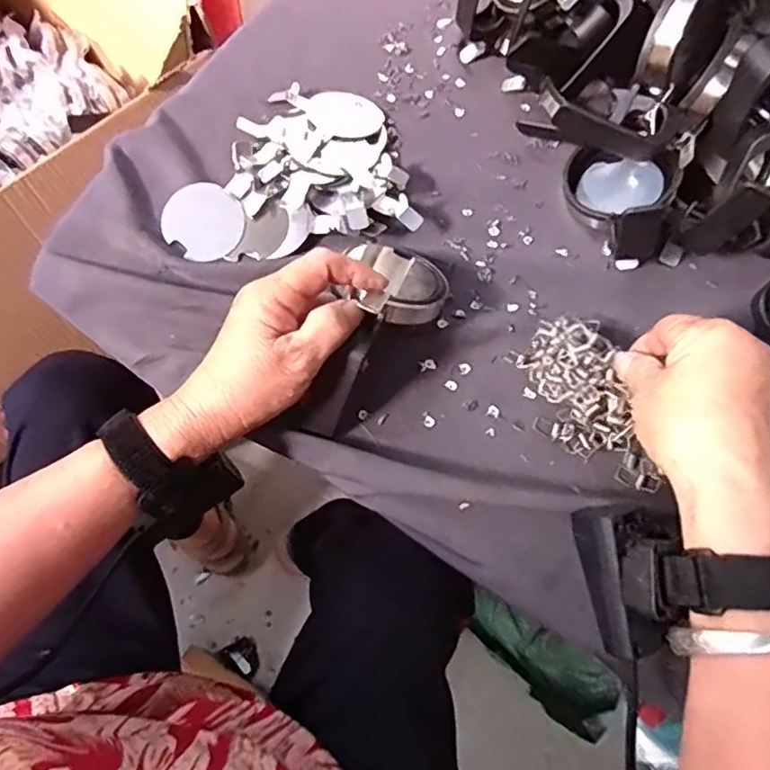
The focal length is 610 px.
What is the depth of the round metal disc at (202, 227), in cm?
42.0
